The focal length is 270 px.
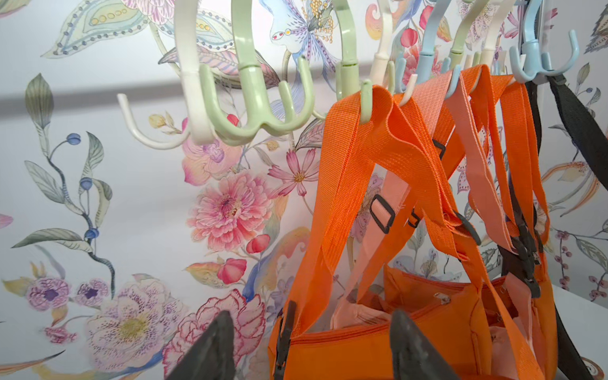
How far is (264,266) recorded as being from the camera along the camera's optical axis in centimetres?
43.2

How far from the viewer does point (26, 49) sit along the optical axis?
267mm

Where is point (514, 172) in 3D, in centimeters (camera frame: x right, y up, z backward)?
(27.1, 2.1, -33.2)

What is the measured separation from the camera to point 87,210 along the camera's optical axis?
316 millimetres

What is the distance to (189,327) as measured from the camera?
39.8cm

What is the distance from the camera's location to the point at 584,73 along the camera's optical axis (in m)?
0.515

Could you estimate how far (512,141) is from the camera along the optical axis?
0.325 m

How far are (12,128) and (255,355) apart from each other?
0.420 m

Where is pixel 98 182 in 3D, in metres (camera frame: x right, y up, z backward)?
(-0.236, 0.009, -0.316)

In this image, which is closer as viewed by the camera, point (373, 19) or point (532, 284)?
point (532, 284)

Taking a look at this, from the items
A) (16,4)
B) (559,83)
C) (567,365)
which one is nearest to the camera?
(16,4)

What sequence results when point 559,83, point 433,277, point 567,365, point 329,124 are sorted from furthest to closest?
point 433,277
point 567,365
point 559,83
point 329,124

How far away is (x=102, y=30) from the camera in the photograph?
0.288 metres

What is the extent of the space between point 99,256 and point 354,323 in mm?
356

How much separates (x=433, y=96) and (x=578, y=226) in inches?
24.36

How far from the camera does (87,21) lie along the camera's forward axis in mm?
281

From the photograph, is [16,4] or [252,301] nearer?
[16,4]

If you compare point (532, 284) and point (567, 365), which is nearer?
point (532, 284)

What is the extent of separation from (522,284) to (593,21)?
55.6cm

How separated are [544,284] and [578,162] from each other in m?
0.399

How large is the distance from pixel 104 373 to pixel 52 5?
40.5cm

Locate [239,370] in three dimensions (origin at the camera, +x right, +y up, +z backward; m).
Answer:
(-0.103, -0.271, -0.448)

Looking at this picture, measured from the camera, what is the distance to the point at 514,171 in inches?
13.06
